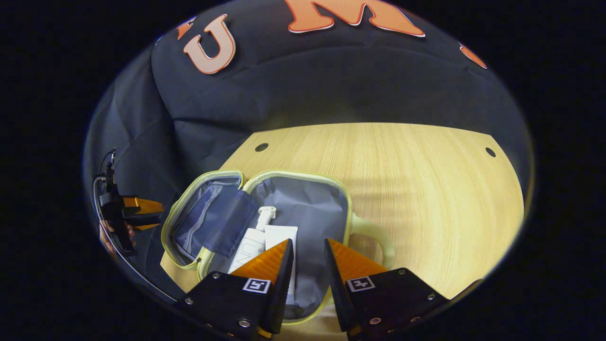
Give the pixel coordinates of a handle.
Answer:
[374,232]

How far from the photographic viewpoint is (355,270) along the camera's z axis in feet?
0.27

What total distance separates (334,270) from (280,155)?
409 millimetres

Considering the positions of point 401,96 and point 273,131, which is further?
point 273,131

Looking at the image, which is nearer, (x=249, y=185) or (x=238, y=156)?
(x=249, y=185)

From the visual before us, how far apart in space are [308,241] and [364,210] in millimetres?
120

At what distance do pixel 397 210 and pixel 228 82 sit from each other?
65.9 centimetres

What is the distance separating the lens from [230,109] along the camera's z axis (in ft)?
1.70

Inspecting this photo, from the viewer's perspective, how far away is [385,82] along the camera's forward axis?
0.30 metres

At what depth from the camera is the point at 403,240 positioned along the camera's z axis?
7.60 inches

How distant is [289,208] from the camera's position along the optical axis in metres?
0.29

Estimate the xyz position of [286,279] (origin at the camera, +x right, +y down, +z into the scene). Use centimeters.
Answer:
(-1.2, 8.4, 8.3)

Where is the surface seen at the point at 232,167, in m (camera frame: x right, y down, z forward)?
(-0.254, -0.027, 0.496)

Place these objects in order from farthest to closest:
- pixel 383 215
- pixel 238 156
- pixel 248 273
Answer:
pixel 238 156, pixel 383 215, pixel 248 273

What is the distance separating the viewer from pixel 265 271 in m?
0.09

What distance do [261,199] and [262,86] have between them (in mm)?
409

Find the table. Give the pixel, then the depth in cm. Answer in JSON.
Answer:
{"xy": [402, 180], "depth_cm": 27.9}

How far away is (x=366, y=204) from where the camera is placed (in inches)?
10.53

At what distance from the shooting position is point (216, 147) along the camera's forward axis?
0.66m
